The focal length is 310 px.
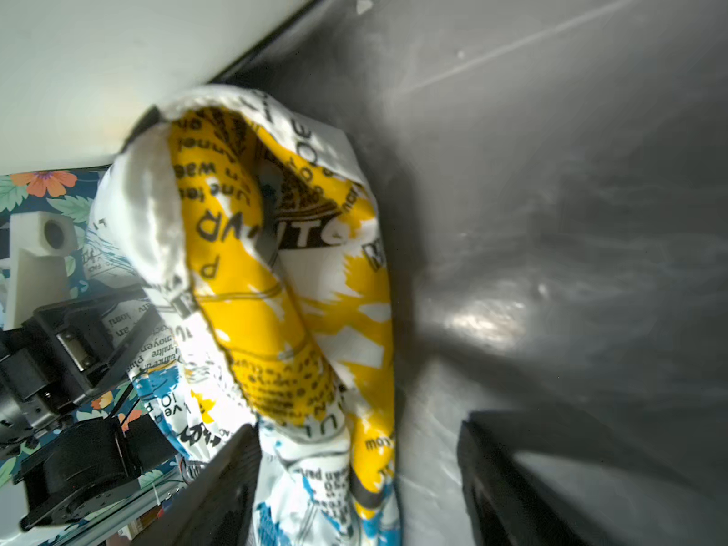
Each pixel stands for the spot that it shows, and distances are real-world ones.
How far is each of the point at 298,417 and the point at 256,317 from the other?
0.033m

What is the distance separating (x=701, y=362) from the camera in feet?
0.178

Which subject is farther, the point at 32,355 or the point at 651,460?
the point at 32,355

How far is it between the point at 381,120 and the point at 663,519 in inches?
4.09

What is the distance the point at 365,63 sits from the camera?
0.266 ft

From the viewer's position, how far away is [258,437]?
0.289 ft

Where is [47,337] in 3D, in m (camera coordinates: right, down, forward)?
(-0.199, 0.038, 0.187)

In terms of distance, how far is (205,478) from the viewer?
0.069 meters

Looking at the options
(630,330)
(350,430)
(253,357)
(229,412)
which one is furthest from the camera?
(229,412)

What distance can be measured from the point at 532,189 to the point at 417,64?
3.9cm

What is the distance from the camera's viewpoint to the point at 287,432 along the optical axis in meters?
0.091

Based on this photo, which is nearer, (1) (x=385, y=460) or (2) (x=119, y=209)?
(2) (x=119, y=209)

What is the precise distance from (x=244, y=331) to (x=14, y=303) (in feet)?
0.778

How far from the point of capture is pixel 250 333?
0.254 feet

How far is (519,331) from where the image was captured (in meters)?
0.075

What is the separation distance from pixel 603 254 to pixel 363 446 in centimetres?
8.6

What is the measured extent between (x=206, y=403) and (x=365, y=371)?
134 mm

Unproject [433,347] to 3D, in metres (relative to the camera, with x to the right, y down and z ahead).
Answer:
(0.021, 0.021, 0.094)

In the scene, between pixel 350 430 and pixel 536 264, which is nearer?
pixel 536 264

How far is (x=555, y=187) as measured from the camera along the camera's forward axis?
0.202ft

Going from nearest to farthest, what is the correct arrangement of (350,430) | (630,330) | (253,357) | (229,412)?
(630,330) → (253,357) → (350,430) → (229,412)

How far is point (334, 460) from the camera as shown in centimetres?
9.9

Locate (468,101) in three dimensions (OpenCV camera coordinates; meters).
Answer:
(0.023, -0.036, 0.067)
